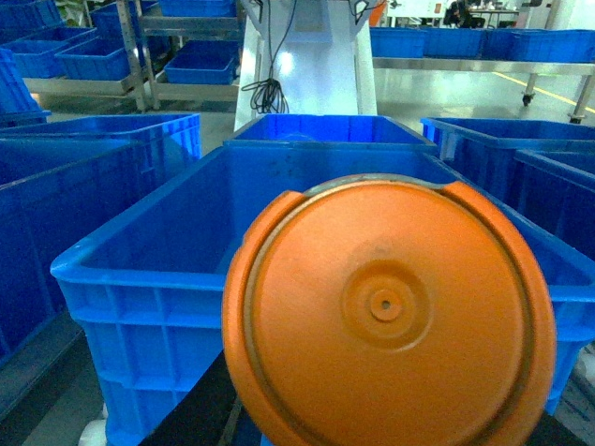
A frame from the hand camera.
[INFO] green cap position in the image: No green cap visible
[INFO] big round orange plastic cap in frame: Yes
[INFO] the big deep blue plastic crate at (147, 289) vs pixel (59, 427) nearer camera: The big deep blue plastic crate at (147, 289)
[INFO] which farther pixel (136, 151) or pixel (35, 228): Pixel (136, 151)
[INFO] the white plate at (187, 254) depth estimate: White plate not visible
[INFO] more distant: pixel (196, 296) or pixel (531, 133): Pixel (531, 133)
